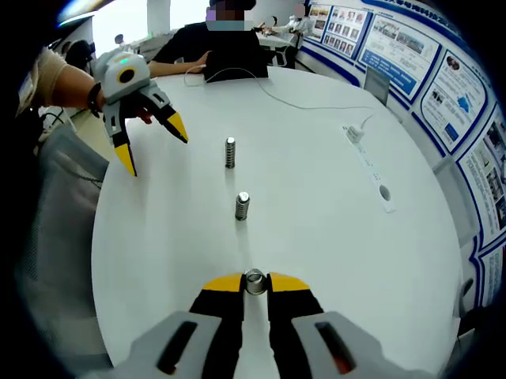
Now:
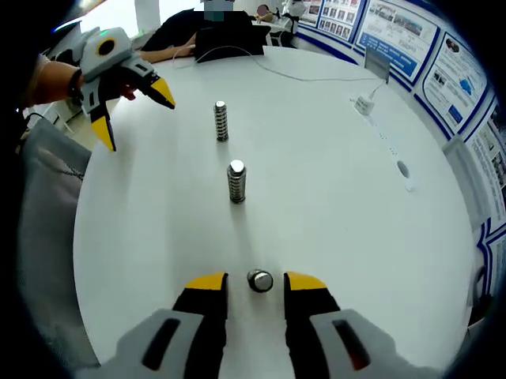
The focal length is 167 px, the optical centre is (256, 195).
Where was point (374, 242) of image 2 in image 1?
[349, 257]
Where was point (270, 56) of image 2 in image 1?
[274, 79]
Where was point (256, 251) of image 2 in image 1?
[253, 258]
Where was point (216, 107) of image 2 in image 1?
[227, 143]
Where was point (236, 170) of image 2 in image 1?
[242, 199]
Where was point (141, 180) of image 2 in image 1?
[158, 195]
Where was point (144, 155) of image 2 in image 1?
[160, 173]
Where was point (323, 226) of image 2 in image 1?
[306, 241]
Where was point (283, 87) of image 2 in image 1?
[283, 115]
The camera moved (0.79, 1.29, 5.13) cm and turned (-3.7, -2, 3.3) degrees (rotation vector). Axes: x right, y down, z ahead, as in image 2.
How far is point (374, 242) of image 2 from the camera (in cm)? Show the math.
Same point in image 1: (349, 257)
Lens distortion: too large to triangulate
Depth ≈ 16.7 cm
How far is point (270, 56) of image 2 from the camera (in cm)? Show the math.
Same point in image 1: (274, 79)
Lens distortion: too large to triangulate
Depth ≈ 41.4 cm
